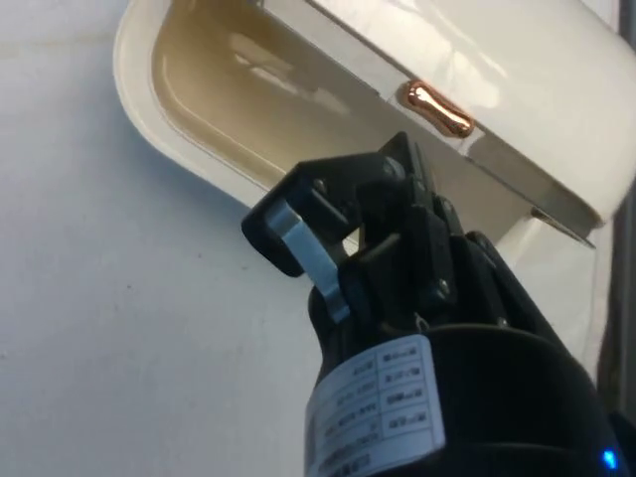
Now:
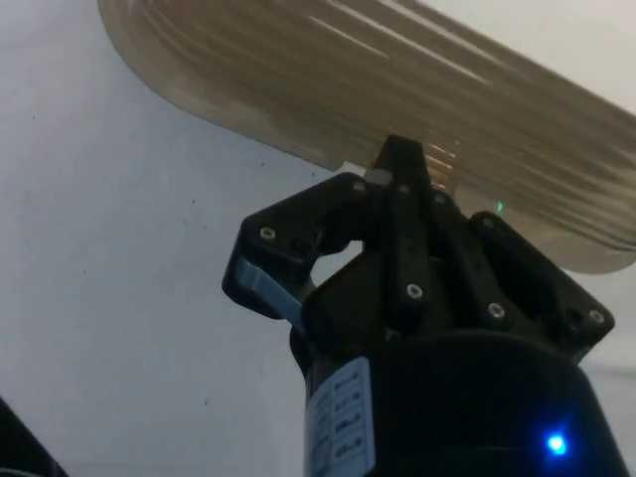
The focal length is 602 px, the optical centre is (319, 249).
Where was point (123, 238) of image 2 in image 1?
[49, 321]
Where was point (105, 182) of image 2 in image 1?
[45, 261]
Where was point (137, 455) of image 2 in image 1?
out of view
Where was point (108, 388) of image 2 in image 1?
out of view
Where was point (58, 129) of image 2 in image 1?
[12, 206]
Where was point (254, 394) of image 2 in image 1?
out of view
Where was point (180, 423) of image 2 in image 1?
out of view
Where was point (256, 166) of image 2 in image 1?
[192, 257]
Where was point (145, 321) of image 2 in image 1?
[49, 418]
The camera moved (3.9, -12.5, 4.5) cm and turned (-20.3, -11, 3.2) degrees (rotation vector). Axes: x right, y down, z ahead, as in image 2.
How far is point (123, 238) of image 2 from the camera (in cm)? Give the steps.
Match in image 1: (49, 321)
Lens distortion: small
Corrected for the turn = (49, 321) rotated by (20.3, 11, -3.2) degrees = (174, 118)
Parallax in y = 118 - 238 = -120 px
Pixels from centre = 118 - 249 = -131 px
Depth = (focal length × move down - pixels from centre × move ahead) / parallax = (602 × (-12.5) - (-131) × 4.5) / (-120) = (-7525 - (-589.5)) / (-120) = -6935.5 / (-120) = 57.8 cm
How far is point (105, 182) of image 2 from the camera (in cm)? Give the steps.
Match in image 1: (45, 261)
Lens distortion: small
Corrected for the turn = (45, 261) rotated by (20.3, 11, -3.2) degrees = (161, 58)
Parallax in y = 58 - 182 = -124 px
Pixels from centre = 58 - 249 = -191 px
Depth = (focal length × move down - pixels from centre × move ahead) / parallax = (602 × (-12.5) - (-191) × 4.5) / (-124) = (-7525 - (-859.5)) / (-124) = -6665.5 / (-124) = 53.8 cm
